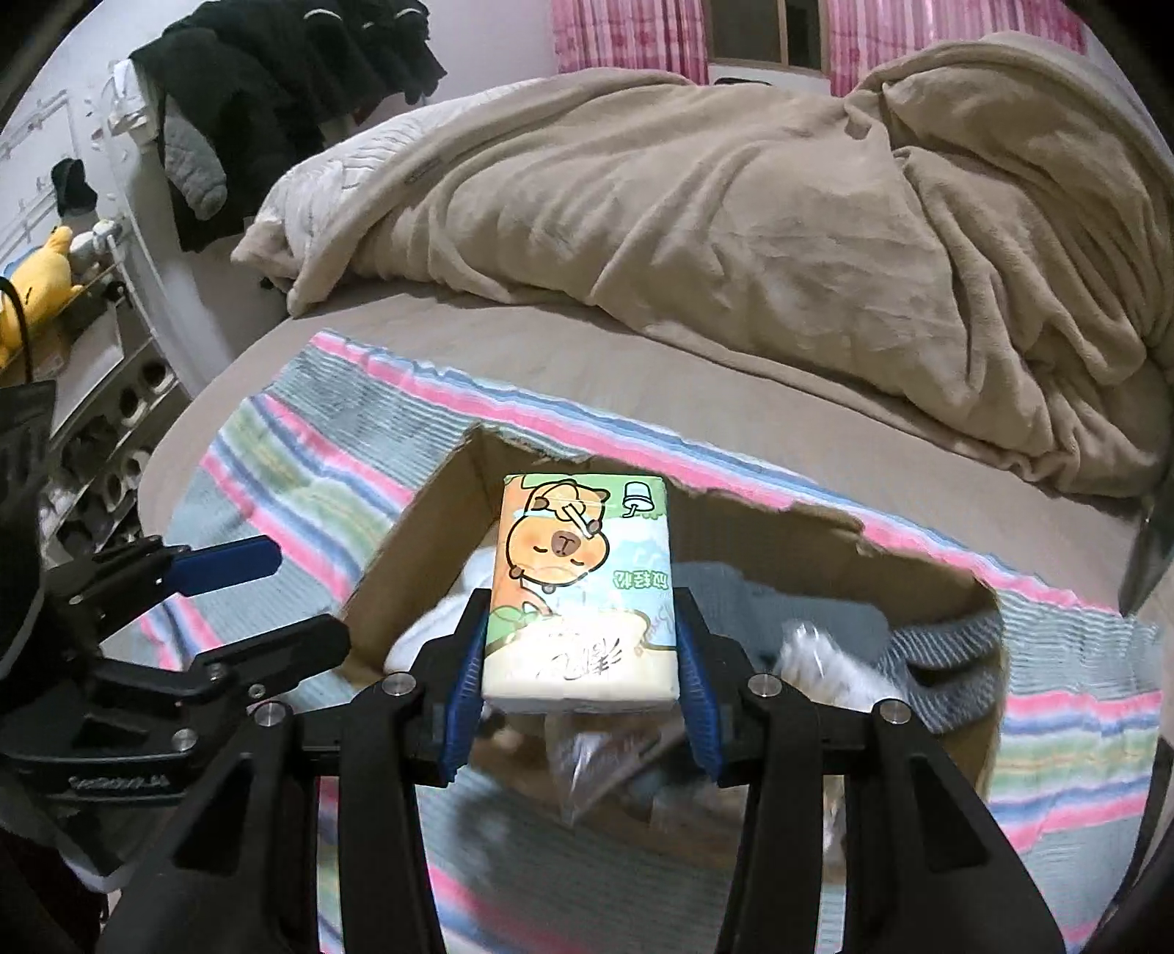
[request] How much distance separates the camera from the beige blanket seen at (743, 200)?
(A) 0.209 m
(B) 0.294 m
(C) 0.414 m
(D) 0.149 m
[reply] (B) 0.294 m
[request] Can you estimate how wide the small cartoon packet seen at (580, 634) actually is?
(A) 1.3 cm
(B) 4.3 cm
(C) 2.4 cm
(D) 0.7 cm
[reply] (B) 4.3 cm
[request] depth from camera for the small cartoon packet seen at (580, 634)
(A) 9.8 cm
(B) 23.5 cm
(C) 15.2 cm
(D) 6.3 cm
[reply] (A) 9.8 cm
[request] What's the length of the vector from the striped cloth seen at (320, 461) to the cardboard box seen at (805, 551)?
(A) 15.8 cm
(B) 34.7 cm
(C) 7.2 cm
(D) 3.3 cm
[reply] (B) 34.7 cm
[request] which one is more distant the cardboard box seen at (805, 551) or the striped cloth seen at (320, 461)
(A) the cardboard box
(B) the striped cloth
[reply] (B) the striped cloth
